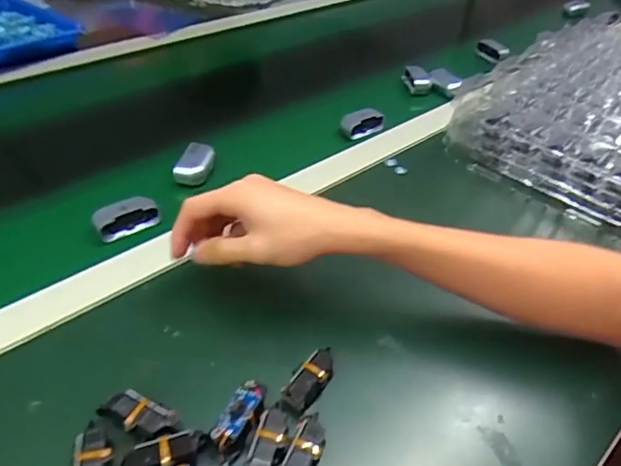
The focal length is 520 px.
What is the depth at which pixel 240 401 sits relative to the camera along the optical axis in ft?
1.170

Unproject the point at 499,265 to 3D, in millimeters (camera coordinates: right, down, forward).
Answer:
(143, 24, 390)

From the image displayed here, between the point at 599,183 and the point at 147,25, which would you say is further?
the point at 147,25

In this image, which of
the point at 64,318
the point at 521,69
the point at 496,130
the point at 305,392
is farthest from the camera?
the point at 521,69

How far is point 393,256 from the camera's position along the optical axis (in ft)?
1.288

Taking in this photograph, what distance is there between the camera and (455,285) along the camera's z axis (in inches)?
15.80

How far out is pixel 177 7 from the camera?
0.968 metres

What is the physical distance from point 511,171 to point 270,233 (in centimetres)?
33.5

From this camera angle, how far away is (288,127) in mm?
748

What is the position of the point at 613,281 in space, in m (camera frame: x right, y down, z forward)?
(0.223, 0.035, 0.374)

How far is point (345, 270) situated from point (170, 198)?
0.228 meters

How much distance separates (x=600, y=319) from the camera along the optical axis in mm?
378

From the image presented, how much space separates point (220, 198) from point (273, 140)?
37.9 cm

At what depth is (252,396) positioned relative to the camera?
35.9cm

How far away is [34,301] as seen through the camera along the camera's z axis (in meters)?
0.429

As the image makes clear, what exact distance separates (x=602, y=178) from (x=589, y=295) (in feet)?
0.718

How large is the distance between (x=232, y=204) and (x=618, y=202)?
1.305ft

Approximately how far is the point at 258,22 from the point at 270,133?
1.053 ft

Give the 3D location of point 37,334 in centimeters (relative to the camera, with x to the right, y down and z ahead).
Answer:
(-21.0, 7.9, 41.1)

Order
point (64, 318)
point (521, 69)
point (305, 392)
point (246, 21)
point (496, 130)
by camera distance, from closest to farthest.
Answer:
point (305, 392) → point (64, 318) → point (496, 130) → point (521, 69) → point (246, 21)

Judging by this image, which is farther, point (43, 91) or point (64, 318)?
point (43, 91)

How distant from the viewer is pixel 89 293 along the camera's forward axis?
443 millimetres

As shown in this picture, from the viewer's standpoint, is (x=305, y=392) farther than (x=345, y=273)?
No
